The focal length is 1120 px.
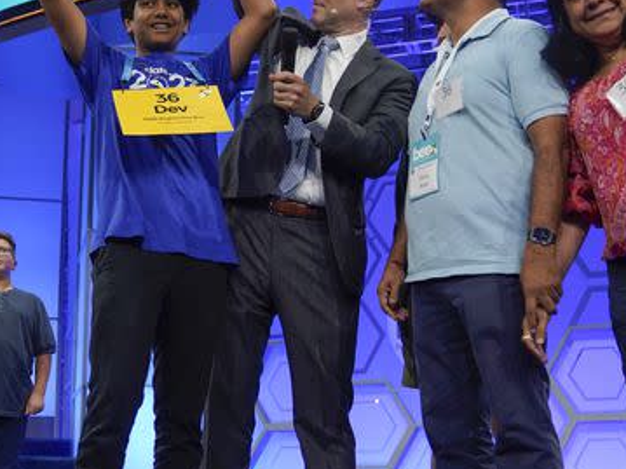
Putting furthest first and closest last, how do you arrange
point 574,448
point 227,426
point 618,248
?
1. point 574,448
2. point 227,426
3. point 618,248

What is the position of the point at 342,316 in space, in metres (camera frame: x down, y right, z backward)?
(0.18, 0.06, -2.44)

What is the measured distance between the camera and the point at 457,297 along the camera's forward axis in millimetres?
2098

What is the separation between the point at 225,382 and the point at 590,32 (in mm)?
1053

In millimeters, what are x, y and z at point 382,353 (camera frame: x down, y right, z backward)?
(714, 418, -6776)

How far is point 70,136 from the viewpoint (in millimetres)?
7900

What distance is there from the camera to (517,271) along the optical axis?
6.83 ft

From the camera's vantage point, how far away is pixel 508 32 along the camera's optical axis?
2.23 metres

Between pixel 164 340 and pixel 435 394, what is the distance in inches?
22.4

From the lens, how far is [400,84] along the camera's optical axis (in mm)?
2617

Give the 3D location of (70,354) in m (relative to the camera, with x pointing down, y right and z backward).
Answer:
(0.82, -1.64, -7.53)

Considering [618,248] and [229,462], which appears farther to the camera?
[229,462]

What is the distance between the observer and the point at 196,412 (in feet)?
7.54

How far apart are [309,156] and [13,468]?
290 centimetres

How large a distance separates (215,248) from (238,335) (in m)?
0.25

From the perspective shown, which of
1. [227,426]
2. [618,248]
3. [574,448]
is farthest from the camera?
[574,448]

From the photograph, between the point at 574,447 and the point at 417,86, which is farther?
the point at 574,447

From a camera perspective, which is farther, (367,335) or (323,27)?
(367,335)

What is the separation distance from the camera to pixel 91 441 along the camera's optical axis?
87.1 inches

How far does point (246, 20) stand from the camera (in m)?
2.46

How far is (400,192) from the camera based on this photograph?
2571 mm

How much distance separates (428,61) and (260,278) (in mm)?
4910

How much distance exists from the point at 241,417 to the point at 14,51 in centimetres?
473
